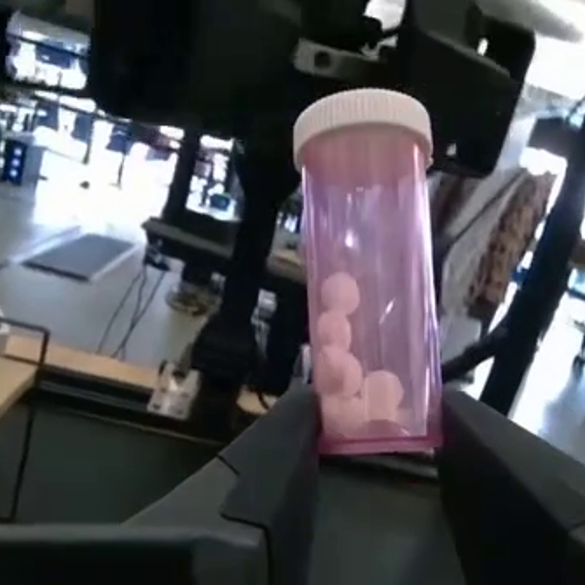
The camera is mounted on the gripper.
- Reading the scene left to right like a line of text, which comes first, the black bar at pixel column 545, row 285 or the pink bottle at pixel column 362, row 130?
- The pink bottle
- Assuming they are the same real size, which would fill less of this camera's frame, the pink bottle at pixel column 362, row 130 or the black bar?
- The black bar
- After the wrist spins the camera 180 degrees about its viewing axis, where does the black bar appear, right or left?
- Left
- Using a heat-style depth colormap where near is light and far is dark, would the pink bottle at pixel column 362, row 130 or the black bar be the lighter patch? Answer the pink bottle at pixel column 362, row 130 or the black bar.
- The pink bottle
